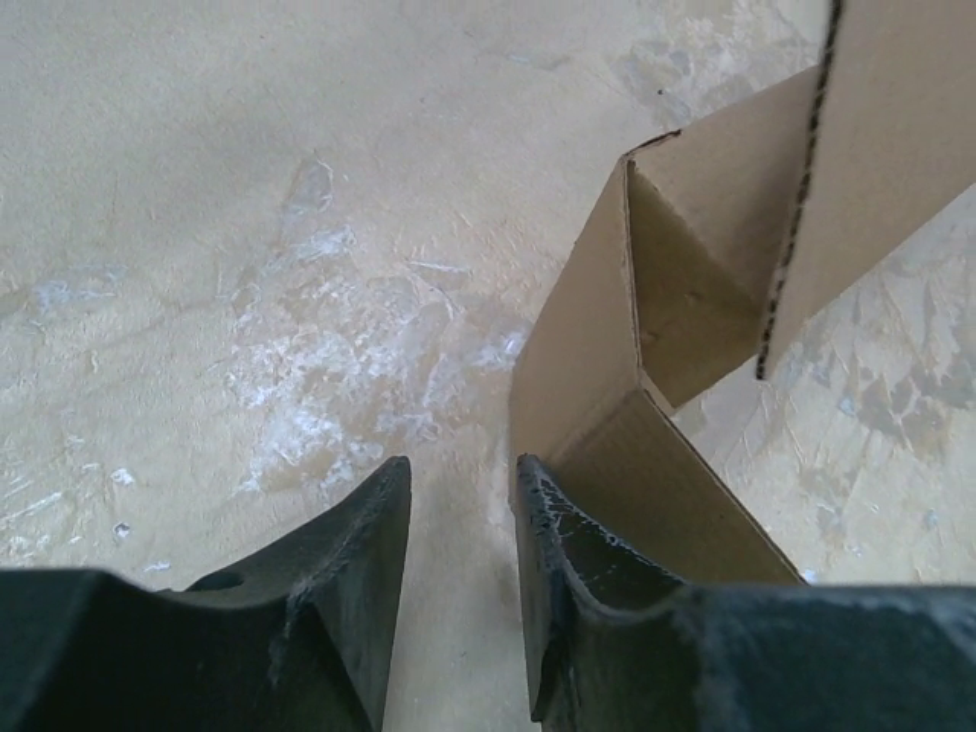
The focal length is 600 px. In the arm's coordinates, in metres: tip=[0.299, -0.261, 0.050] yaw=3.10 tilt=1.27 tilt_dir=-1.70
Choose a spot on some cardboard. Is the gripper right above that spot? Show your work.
Cardboard: at (734, 224)
Where the gripper would land: (436, 499)
Error right in the picture ≈ 0.044 m
Error up in the picture ≈ 0.041 m
Picture right, in the arm's axes = (cos(yaw), sin(yaw)) = (cos(3.10), sin(3.10)) = (-0.999, 0.042)
Picture up, in the arm's axes = (-sin(yaw), cos(yaw)) = (-0.042, -0.999)
Move = error right × picture right + error up × picture up = 0.044 × (-0.999, 0.042) + 0.041 × (-0.042, -0.999) = (-0.046, -0.039) m
Goal = tip + move = (0.299, -0.261) + (-0.046, -0.039) = (0.253, -0.300) m
Length of the move = √((-0.046)² + (-0.039)²) = 0.060 m
Lined up (within 0.02 m)? 0.060 ≥ 0.02, so no
